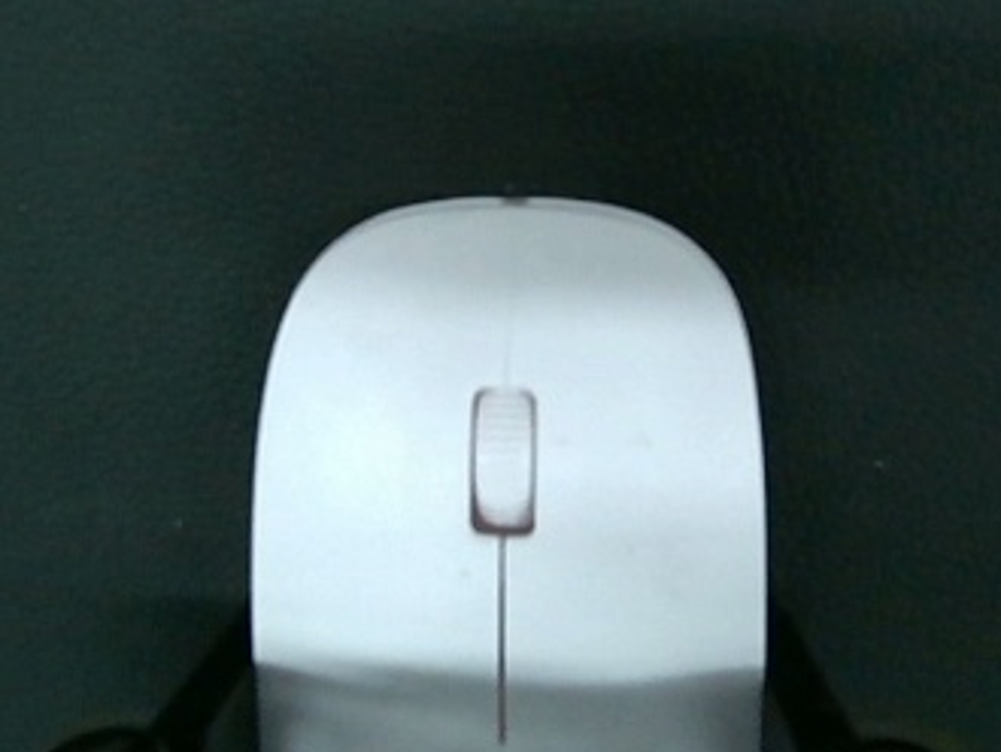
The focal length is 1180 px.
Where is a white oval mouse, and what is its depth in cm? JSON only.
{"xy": [511, 471], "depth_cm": 13.5}
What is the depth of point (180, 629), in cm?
15.3
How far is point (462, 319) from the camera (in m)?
0.14
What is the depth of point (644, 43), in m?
0.14
